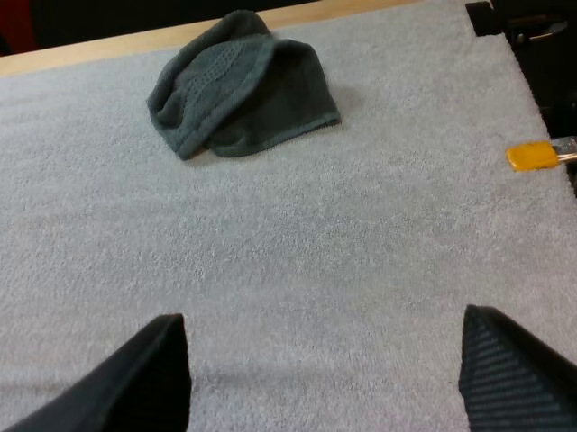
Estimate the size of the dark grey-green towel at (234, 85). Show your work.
Real size ≈ 17.5 cm
Endpoints: (150, 116), (316, 56)
Size in pixels = √((316 − 150)² + (116 − 56)²) = 177 px
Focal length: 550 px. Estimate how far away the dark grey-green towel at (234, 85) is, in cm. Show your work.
Distance from the camera = focal length × real size / size in pixels = 550 × 17.5 / 177 = 54.4 cm
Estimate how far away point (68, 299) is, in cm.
43.8
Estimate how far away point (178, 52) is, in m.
0.623
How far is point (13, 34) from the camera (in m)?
1.200
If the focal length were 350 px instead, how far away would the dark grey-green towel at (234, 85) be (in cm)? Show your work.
Distance from the camera = focal length × real size / size in pixels = 350 × 17.5 / 177 = 34.6 cm
